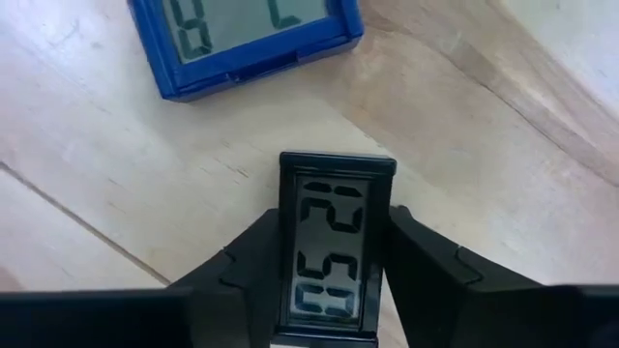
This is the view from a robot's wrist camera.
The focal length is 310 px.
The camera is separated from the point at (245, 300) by 5.8 centimeters.
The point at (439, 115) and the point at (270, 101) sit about 5.6 centimeters from each other.
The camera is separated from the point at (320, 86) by 10.3 centimeters.
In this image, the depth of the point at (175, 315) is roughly 3.5 centimeters.
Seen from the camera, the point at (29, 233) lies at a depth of 11.1 centimeters.
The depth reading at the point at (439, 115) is 10.4 centimeters.
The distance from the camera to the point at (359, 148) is 10.5 centimeters.
